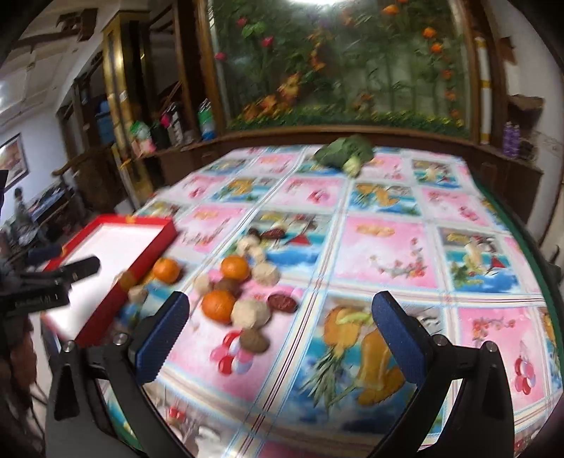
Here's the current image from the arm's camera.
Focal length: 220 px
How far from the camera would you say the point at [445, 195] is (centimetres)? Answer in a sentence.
Along the camera's viewing axis, the point at [445, 195] is 34cm out.
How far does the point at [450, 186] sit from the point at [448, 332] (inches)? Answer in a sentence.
A string stretched from the point at [448, 332] to the point at [450, 186] would measure 15in.
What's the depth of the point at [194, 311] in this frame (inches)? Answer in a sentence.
The point at [194, 311] appears at a camera distance of 8in.
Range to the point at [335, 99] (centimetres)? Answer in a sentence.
In this image, the depth of the point at [335, 99] is roughly 114cm.
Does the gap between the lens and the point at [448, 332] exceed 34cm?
no
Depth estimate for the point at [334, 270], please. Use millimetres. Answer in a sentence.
The distance from the camera to the point at [334, 270] is 233mm.
